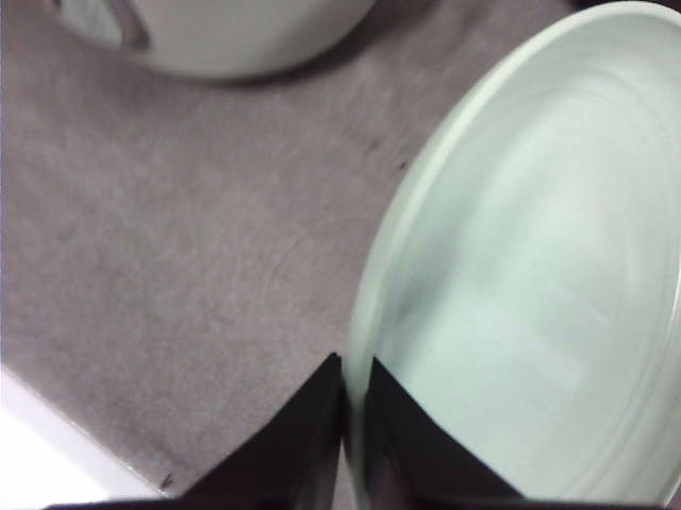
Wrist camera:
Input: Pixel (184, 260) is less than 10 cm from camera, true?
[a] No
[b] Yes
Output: a
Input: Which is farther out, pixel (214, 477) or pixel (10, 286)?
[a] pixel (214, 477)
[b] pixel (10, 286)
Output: b
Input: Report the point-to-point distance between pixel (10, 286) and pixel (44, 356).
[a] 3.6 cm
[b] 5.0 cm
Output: b
